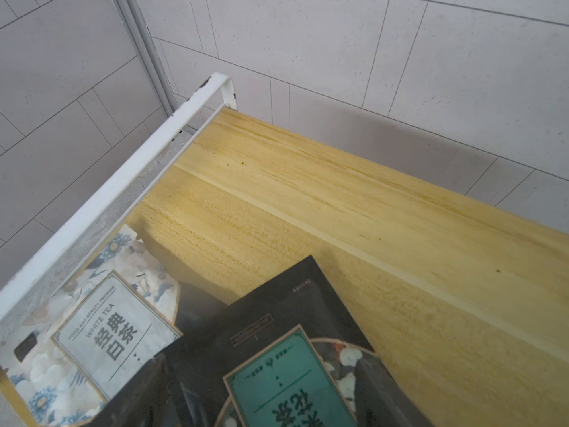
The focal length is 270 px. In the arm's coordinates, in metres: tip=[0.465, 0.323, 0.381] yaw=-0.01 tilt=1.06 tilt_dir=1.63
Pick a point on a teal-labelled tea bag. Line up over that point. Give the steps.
Teal-labelled tea bag: pixel (285, 386)
Going straight down, the gripper lands at: (263, 375)
Gap right in the picture ≈ 0.009 m
Gap up in the picture ≈ -0.003 m
Picture right, in the arm's axes = (cos(yaw), sin(yaw)) = (cos(-0.01), sin(-0.01)) = (1.000, -0.010)
Picture up, in the arm's axes = (-sin(yaw), cos(yaw)) = (0.010, 1.000)
Move = gap right × picture right + gap up × picture up = 0.009 × (1.000, -0.010) + (-0.003) × (0.010, 1.000) = (0.009, -0.003) m
New position = tip + move = (0.465, 0.323) + (0.009, -0.003) = (0.474, 0.320) m
Distance to move = √(0.009² + (-0.003)²) = 0.009 m
Lined up before the move (within 0.02 m)? 0.009 < 0.02, so yes
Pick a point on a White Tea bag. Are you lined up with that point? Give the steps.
White Tea bag: pixel (110, 335)
Going straight down, the gripper lands at: (263, 375)
Gap right in the picture ≈ -0.069 m
Gap up in the picture ≈ 0.015 m
Picture right, in the arm's axes = (cos(yaw), sin(yaw)) = (cos(-0.01), sin(-0.01)) = (1.000, -0.010)
Picture up, in the arm's axes = (-sin(yaw), cos(yaw)) = (0.010, 1.000)
Move = gap right × picture right + gap up × picture up = -0.069 × (1.000, -0.010) + 0.015 × (0.010, 1.000) = (-0.069, 0.016) m
New position = tip + move = (0.465, 0.323) + (-0.069, 0.016) = (0.396, 0.339) m
Distance to move = √((-0.069)² + 0.016²) = 0.071 m
Lined up (within 0.02 m)? 0.071 ≥ 0.02, so no
